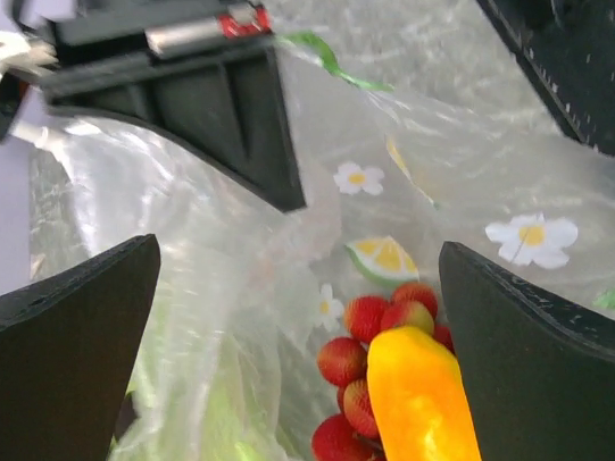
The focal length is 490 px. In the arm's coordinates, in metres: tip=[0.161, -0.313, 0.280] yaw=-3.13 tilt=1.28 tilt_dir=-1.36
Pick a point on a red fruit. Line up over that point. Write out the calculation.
Red fruit: pixel (341, 358)
Where the gripper would land: (511, 319)
Gap right in the picture ≈ -0.105 m
Gap up in the picture ≈ -0.028 m
Picture right, in the arm's axes = (cos(yaw), sin(yaw)) = (cos(-3.13), sin(-3.13)) = (-1.000, -0.012)
Picture up, in the arm's axes = (-sin(yaw), cos(yaw)) = (0.012, -1.000)
Move = gap right * picture right + gap up * picture up = -0.105 * (-1.000, -0.012) + (-0.028) * (0.012, -1.000) = (0.105, 0.029) m
Target = tip + move = (0.161, -0.313) + (0.105, 0.029) = (0.266, -0.284) m
Distance to move = sqrt(0.105^2 + 0.029^2) = 0.109 m
Lined up before moving (within 0.02 m)? 0.109 >= 0.02, so no
